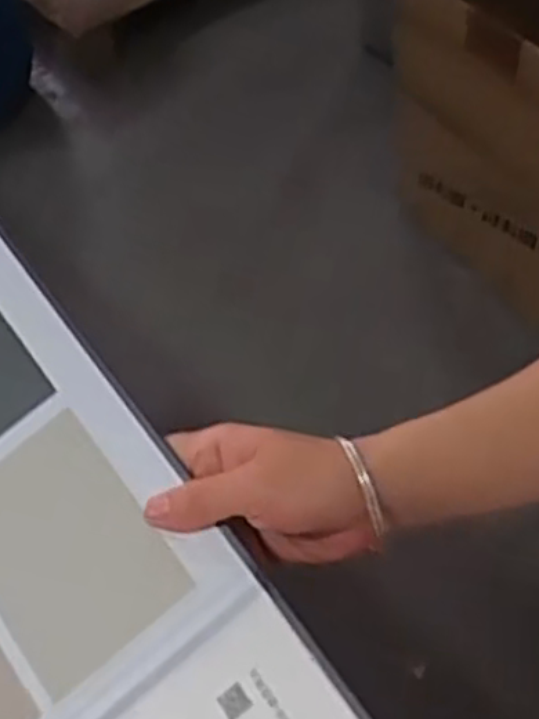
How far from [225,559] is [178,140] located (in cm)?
181.6

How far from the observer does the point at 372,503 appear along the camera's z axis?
0.43 metres

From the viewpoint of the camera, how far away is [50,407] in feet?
1.53

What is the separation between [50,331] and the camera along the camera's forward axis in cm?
47.3

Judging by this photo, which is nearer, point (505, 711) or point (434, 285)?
point (505, 711)

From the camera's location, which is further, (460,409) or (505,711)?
(505,711)

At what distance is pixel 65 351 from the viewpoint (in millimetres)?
468

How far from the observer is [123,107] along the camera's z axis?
212.9 cm

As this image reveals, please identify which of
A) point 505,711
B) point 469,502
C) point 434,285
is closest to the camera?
point 469,502

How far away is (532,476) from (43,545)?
320 millimetres

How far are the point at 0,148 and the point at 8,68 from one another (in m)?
0.18

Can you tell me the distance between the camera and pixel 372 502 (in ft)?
1.42

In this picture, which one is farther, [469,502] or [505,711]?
[505,711]

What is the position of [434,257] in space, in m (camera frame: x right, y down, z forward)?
(0.282, -0.175, 1.516)

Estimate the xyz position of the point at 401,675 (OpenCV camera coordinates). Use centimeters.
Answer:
(18.1, 42.5, 125.9)

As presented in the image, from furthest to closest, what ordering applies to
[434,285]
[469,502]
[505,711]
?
[434,285] > [505,711] > [469,502]

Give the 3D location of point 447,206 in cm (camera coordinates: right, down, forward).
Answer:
(30.7, -26.5, 153.0)

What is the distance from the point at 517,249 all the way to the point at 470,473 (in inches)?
41.89

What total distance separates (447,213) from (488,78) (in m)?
0.33

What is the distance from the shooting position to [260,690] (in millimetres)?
407

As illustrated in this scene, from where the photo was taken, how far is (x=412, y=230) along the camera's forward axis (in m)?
1.57

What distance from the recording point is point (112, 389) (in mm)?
458

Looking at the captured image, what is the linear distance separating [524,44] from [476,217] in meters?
0.40
